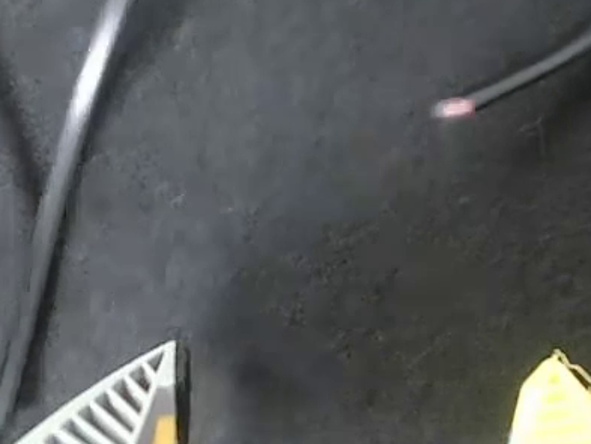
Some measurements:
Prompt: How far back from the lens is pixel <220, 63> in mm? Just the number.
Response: 145

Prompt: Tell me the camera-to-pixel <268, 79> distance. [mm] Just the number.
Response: 143

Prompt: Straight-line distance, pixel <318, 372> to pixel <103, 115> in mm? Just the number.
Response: 72

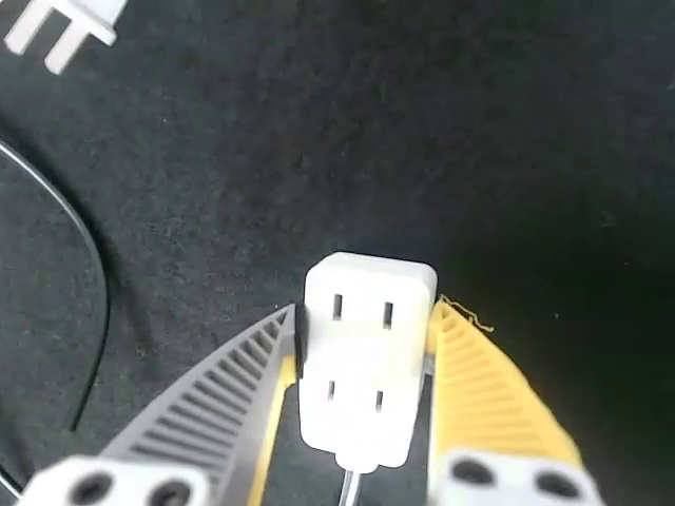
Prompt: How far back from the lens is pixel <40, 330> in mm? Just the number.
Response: 178

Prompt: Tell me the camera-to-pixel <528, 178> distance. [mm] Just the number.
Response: 124

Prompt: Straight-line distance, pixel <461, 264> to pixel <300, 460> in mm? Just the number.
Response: 83

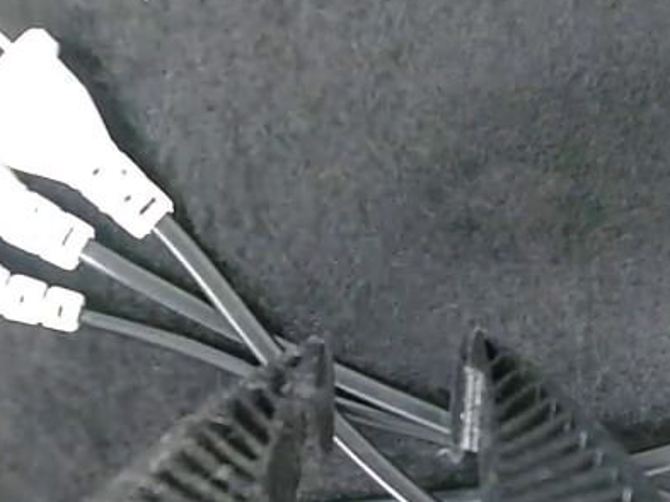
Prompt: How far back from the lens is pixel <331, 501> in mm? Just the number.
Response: 161

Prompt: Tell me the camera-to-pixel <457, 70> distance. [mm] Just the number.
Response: 137

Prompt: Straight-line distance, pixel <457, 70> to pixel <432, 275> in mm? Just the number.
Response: 38

